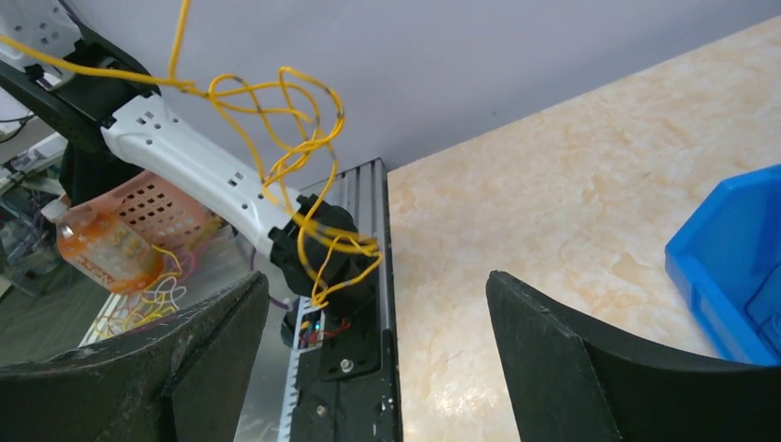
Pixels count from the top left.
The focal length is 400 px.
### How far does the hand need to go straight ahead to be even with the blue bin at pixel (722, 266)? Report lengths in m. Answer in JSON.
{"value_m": 0.095}

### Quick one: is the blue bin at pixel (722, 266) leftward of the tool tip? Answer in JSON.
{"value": false}

